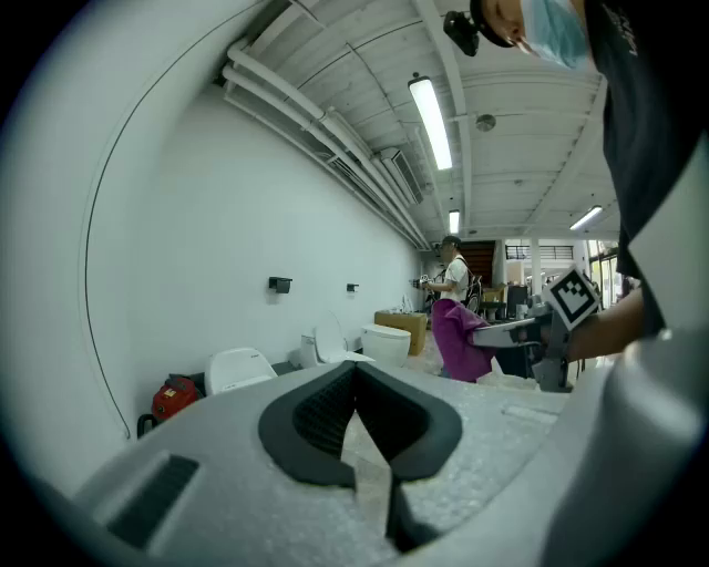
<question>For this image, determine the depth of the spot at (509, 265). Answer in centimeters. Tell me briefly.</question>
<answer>The range from the camera to the spot at (509, 265) is 403.0 cm.</answer>
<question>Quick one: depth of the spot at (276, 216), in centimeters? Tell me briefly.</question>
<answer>Looking through the camera, the spot at (276, 216) is about 137.3 cm away.</answer>
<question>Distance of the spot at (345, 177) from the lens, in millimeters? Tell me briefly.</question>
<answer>In camera coordinates, the spot at (345, 177) has a depth of 2058 mm.</answer>
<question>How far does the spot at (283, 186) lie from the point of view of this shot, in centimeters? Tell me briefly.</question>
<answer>The spot at (283, 186) lies at roughly 139.6 cm from the camera.</answer>
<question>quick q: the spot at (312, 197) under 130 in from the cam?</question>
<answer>Yep</answer>
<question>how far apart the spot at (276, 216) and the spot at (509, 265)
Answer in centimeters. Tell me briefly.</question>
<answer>Measured in 3D, the distance from the spot at (276, 216) to the spot at (509, 265) is 601.5 cm.</answer>
